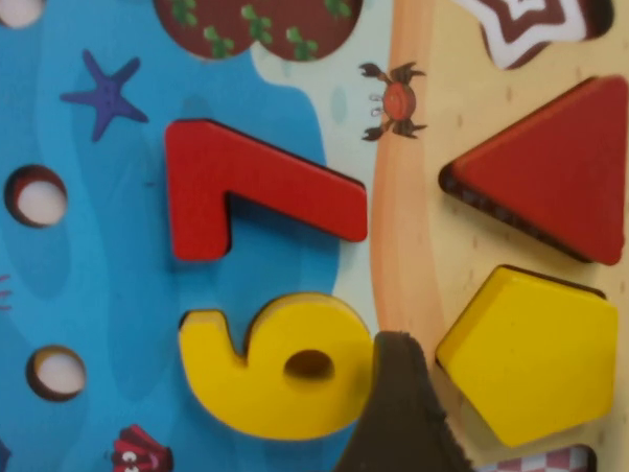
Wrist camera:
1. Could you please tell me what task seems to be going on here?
Fitting pieces into a puzzle board
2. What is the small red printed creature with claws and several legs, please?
A crab
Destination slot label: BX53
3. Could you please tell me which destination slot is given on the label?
The destination slot is BX53.
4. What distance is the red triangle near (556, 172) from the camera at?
The depth at the red triangle near (556, 172) is 120 millimetres.
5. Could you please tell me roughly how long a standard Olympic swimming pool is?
50 metres
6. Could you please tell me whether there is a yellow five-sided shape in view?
Yes, there is
